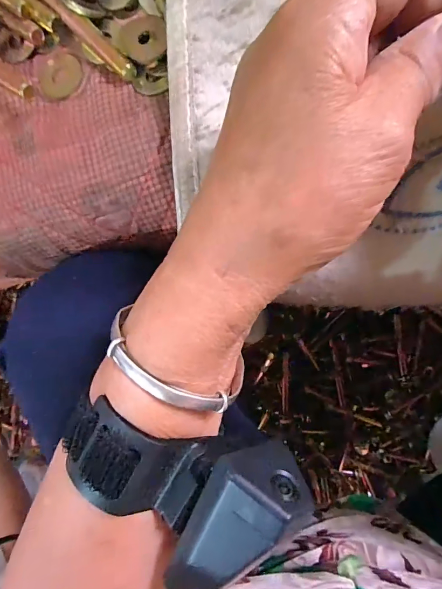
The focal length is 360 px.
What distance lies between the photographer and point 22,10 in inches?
7.43

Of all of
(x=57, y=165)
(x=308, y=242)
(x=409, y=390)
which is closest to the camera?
(x=308, y=242)

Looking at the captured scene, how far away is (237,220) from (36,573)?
0.595 ft

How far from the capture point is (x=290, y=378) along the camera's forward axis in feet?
1.903

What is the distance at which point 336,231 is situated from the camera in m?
0.106

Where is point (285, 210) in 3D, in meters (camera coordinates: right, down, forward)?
(0.018, -0.024, 0.102)

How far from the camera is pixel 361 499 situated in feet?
1.152

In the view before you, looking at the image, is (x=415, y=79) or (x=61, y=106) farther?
(x=61, y=106)

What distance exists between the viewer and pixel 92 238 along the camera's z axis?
0.210 meters

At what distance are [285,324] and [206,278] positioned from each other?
1.605 ft

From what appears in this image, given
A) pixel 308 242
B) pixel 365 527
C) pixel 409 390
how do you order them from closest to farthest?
pixel 308 242 < pixel 365 527 < pixel 409 390

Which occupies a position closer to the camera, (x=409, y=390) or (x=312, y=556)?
(x=312, y=556)

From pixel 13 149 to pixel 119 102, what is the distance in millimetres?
65

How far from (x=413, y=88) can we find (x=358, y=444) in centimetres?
55.2

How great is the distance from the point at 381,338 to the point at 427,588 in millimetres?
408

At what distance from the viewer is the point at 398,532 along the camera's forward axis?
27.4cm

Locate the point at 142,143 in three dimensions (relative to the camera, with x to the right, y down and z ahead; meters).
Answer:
(-0.040, -0.077, 0.185)

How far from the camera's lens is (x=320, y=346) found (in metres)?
0.593

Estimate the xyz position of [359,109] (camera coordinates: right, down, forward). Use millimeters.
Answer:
(38, -51, 100)

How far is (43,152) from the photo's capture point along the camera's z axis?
19.4 centimetres

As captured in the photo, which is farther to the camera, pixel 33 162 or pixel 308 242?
pixel 33 162

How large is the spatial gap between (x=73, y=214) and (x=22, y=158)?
0.040 meters

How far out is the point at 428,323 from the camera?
55.5cm
